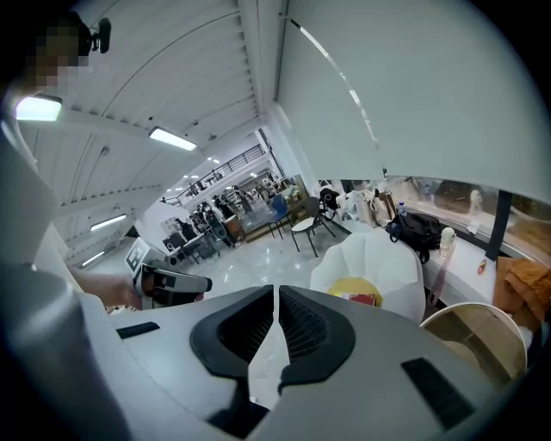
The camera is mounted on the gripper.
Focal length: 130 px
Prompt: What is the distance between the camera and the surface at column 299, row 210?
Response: Estimated at 2.02m.

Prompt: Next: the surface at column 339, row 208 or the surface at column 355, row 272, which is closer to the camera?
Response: That's the surface at column 355, row 272.

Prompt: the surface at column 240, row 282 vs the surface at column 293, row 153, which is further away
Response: Farther: the surface at column 293, row 153

